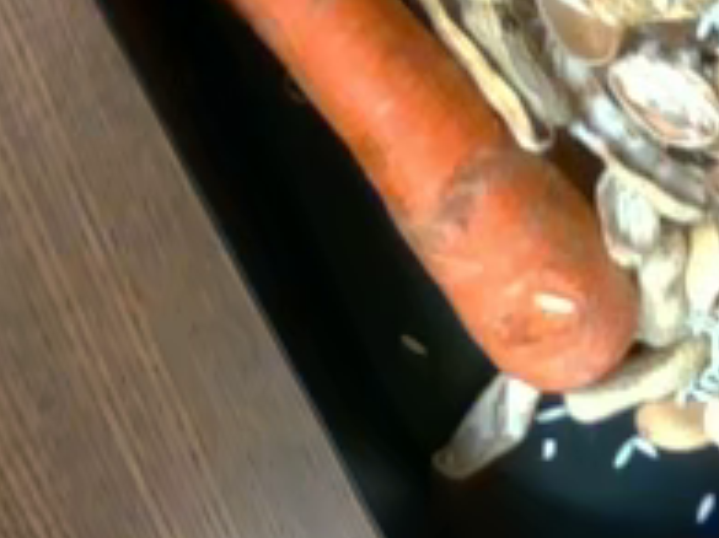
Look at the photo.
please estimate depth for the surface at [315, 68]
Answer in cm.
20.6 cm
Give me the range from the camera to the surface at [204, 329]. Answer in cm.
24.2 cm
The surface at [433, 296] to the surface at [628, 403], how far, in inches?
1.8 in
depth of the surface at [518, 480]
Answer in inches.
9.9 in
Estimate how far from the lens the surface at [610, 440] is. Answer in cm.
25.0 cm
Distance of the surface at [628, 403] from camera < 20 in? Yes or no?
yes
